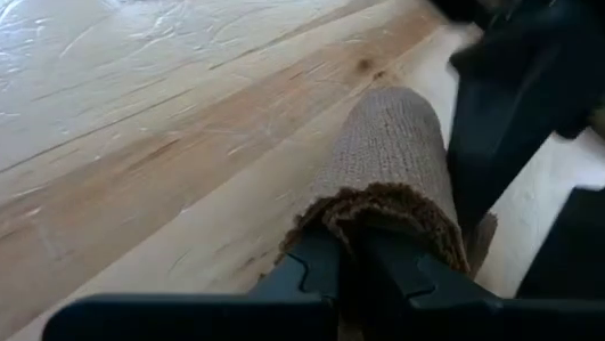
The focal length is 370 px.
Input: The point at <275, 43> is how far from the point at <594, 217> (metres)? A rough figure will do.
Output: About 0.16 metres.
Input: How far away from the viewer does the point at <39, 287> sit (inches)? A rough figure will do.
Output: The camera is 3 inches from the point at <39, 287>.
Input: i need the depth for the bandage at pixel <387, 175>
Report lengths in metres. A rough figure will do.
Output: I'd say 0.09 metres.
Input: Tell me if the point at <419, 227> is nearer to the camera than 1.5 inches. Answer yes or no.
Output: no
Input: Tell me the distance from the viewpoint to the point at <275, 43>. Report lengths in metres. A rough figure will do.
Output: Around 0.18 metres.
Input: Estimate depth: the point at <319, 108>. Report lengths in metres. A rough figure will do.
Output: About 0.17 metres from the camera.
